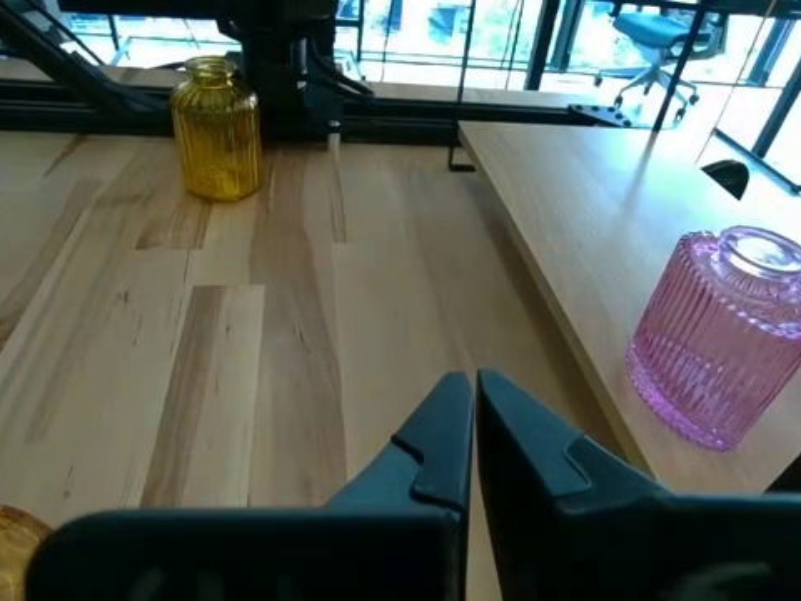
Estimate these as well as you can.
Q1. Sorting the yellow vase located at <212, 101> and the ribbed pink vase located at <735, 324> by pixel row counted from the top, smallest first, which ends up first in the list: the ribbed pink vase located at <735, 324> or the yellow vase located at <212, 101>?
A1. The yellow vase.

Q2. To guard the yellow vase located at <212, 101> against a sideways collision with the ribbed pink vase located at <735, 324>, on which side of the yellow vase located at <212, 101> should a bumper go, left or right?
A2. Right.

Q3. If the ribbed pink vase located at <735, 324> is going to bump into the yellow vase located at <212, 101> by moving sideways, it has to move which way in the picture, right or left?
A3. Left.

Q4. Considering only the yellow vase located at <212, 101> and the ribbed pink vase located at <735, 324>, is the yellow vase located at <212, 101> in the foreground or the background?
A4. The background.

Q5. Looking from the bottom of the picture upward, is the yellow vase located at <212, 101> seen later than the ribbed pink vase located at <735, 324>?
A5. Yes.

